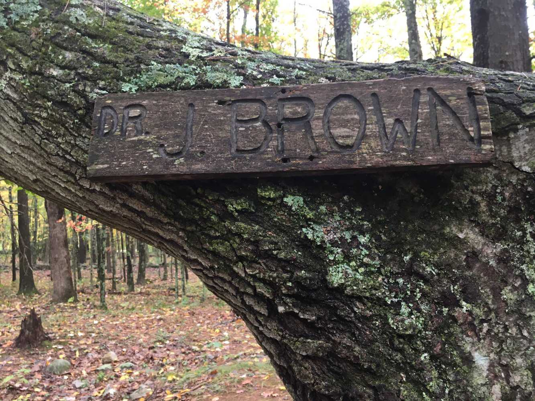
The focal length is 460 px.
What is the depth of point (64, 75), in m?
1.729
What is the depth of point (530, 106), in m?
1.632
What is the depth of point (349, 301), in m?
1.559
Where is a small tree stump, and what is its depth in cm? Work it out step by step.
Pixel: (31, 331)
Endpoints: (26, 347), (35, 308)
Apparent span = √((35 - 26)² + (347 - 308)²) = 40 px
Real span ≈ 40.7 cm
Distance from the camera = focal length · real span / apparent span = 460 · 40.7 / 40 = 468.1 cm
